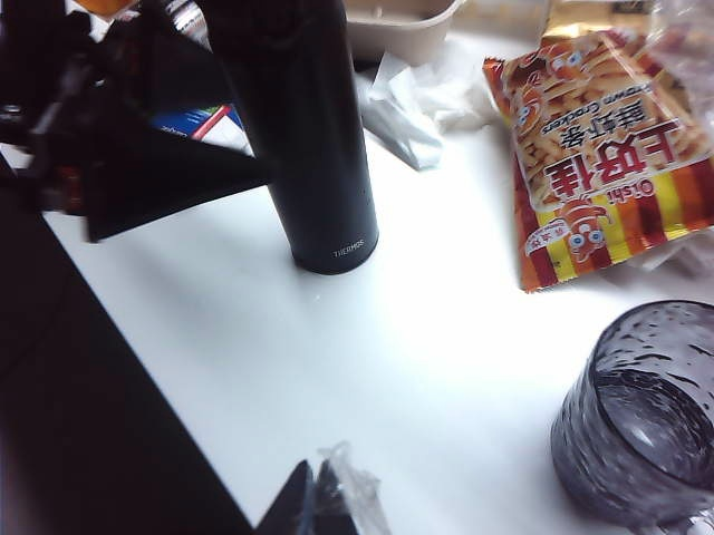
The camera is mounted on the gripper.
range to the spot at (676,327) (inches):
8.8
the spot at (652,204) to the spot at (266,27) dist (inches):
9.3
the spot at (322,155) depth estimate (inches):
10.3
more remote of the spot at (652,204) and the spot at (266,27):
spot at (652,204)
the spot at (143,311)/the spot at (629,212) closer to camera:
spot at (629,212)
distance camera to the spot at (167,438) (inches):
11.9
